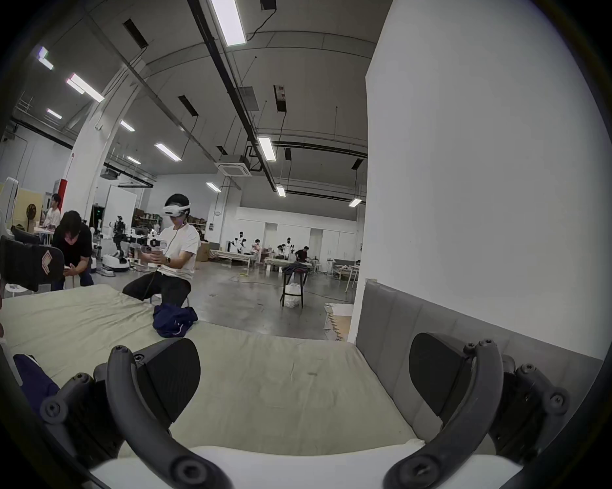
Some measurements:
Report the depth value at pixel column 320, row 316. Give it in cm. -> 277.1
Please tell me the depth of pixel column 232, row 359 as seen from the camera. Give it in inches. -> 25.2
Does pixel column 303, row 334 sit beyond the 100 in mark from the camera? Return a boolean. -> false
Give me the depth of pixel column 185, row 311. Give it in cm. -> 80.8
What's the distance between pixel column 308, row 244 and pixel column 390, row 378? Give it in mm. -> 8666
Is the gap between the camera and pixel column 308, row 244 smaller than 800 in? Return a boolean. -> true
